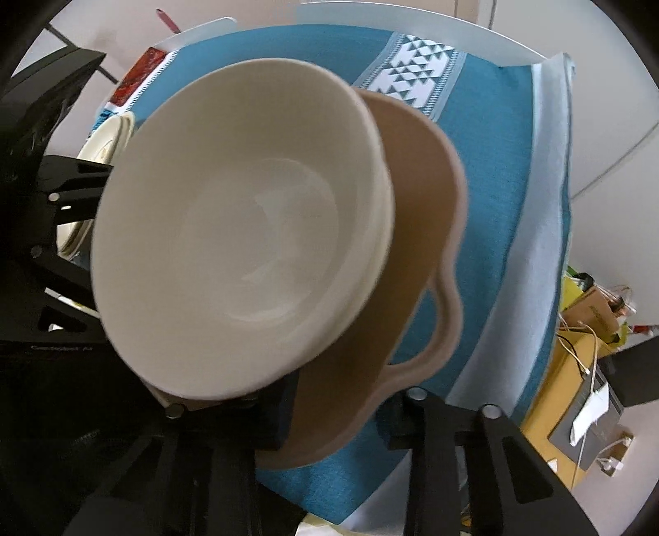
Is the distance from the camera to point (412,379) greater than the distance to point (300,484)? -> no
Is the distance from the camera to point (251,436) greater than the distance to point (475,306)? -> no
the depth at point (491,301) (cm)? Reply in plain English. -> Maybe 11 cm.
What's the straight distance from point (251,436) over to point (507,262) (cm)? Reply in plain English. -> The distance is about 13 cm.
